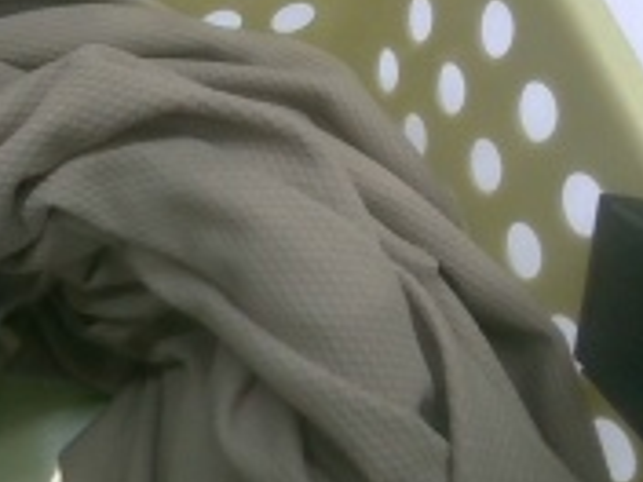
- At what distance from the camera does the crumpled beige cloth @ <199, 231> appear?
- 8.1 cm.
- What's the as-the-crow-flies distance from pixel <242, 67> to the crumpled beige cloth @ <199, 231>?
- Close to 2.3 cm.
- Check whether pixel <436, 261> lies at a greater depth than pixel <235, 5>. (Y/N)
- N
